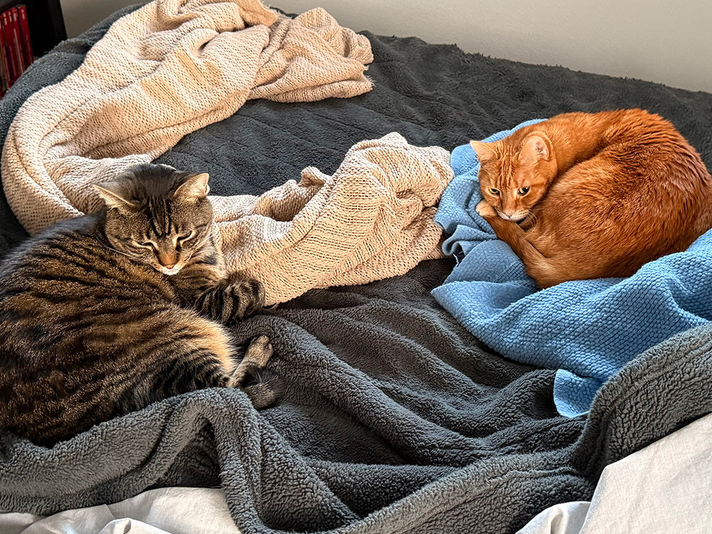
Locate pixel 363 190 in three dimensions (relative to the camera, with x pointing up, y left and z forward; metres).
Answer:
(0.18, -0.02, 1.56)

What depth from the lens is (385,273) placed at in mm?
1652

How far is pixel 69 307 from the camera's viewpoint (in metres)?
1.30

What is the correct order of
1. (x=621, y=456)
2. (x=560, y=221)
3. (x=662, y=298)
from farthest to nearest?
(x=560, y=221)
(x=662, y=298)
(x=621, y=456)

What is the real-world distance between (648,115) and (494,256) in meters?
0.57

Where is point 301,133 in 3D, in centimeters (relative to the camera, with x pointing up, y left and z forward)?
(42, 17, 212)

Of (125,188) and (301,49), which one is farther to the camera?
(301,49)

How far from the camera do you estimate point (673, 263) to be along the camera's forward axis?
138 cm

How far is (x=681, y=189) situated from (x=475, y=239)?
1.57ft

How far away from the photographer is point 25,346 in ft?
3.92

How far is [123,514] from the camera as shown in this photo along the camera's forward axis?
3.67ft

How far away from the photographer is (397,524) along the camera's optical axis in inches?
40.4

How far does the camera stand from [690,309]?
1.35m

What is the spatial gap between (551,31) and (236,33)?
1179 millimetres

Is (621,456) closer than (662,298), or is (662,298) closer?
(621,456)

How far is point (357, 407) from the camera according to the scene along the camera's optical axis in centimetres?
130

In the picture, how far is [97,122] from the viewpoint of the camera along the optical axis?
75.2 inches

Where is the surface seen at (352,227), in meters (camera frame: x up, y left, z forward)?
(0.09, 0.01, 1.57)

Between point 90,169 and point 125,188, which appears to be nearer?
point 125,188

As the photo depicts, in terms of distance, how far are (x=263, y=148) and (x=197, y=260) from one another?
0.65m

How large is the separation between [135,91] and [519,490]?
153 cm

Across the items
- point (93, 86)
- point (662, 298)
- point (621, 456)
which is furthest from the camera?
point (93, 86)

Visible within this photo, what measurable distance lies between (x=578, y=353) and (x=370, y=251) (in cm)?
54
